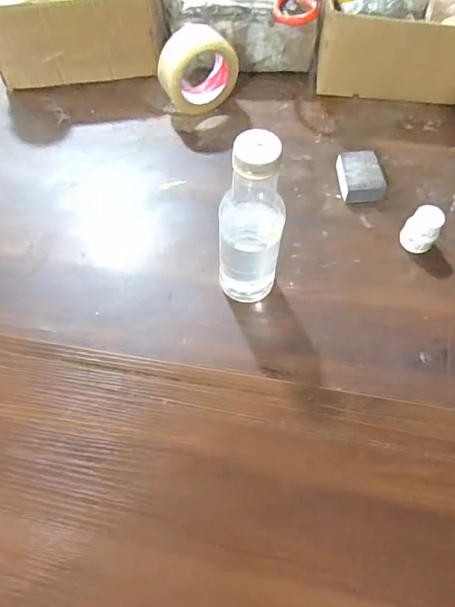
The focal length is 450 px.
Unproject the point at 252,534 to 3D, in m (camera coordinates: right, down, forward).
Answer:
(0.021, 0.199, 0.387)

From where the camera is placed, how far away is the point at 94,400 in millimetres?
443

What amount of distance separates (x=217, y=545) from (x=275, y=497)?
64 mm

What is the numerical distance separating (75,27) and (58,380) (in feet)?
1.59

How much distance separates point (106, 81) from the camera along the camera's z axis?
68.7 centimetres

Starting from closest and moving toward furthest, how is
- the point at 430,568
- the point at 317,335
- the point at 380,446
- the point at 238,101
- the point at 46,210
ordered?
the point at 430,568
the point at 380,446
the point at 317,335
the point at 46,210
the point at 238,101

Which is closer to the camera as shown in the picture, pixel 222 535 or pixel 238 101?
pixel 222 535

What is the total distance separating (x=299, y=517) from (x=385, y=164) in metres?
0.47

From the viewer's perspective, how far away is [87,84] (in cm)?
68.5

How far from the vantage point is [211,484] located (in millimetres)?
405

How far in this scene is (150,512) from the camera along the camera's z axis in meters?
0.40

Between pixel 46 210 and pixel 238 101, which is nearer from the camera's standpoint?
pixel 46 210

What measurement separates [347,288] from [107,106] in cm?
44.6

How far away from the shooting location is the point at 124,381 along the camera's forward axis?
45.8 centimetres

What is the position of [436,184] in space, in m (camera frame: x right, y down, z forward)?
(0.284, -0.161, 0.610)

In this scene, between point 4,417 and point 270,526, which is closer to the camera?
point 270,526

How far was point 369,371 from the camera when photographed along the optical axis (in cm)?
49.0

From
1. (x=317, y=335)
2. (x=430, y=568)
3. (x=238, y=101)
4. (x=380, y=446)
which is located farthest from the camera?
(x=238, y=101)

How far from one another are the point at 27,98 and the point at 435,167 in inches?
23.67

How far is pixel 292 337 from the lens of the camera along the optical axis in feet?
1.65

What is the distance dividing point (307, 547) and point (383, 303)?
0.914ft

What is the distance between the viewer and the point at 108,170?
0.61 meters

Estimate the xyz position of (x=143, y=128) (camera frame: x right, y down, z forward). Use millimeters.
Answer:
(-121, -253, 653)
